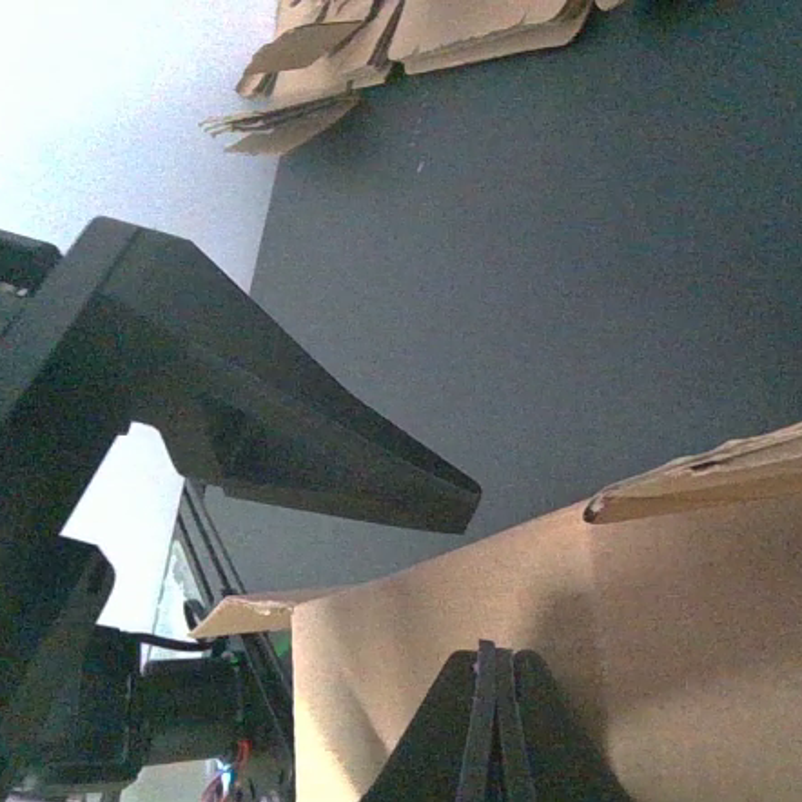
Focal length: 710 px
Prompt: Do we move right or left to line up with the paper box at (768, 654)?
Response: right

